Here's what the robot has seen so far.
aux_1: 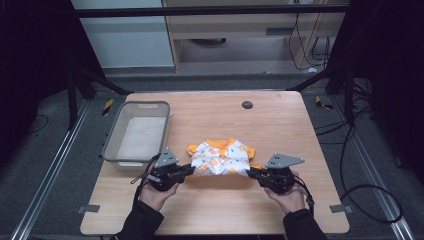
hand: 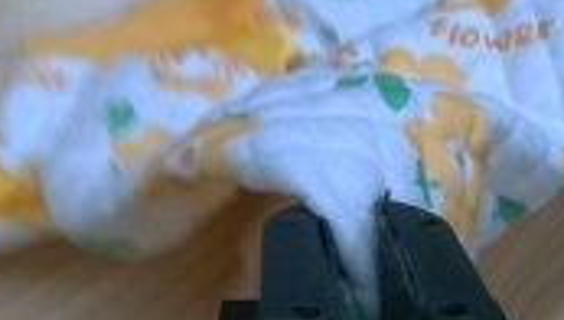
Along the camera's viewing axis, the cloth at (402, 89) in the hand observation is 0.15 metres out.
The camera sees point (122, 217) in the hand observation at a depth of 0.18 metres.
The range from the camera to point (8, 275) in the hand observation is 0.22 metres.
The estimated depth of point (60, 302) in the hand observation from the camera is 0.21 metres.
